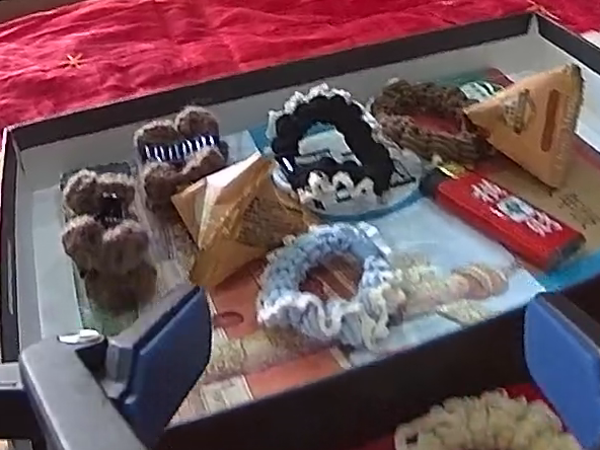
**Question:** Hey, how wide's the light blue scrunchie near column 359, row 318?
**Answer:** 5.8 centimeters

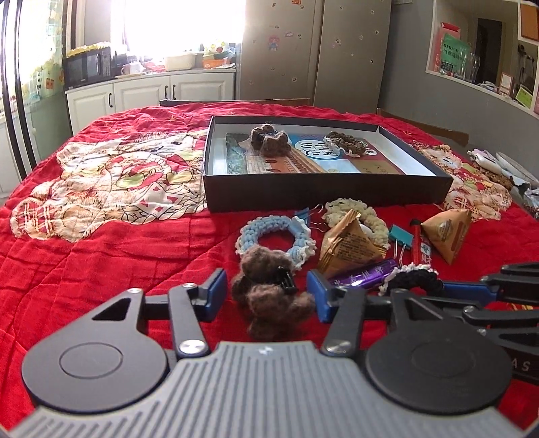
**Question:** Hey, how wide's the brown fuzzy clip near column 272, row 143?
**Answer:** 5.5 centimeters

